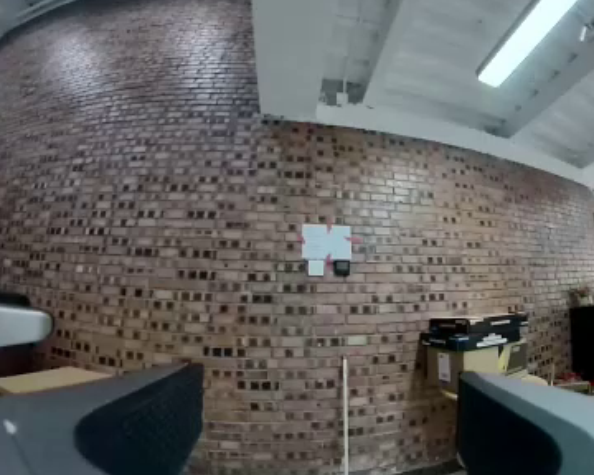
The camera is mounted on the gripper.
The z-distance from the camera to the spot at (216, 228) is 1.48 m.
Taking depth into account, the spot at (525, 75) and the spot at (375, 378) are 2.54 m apart.
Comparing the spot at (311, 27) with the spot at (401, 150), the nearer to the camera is the spot at (311, 27).
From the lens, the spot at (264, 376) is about 1.25 m away.
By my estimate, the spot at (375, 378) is 1.26 m from the camera.
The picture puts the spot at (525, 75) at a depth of 1.32 m.
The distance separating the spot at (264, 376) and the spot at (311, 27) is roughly 1.84 m.
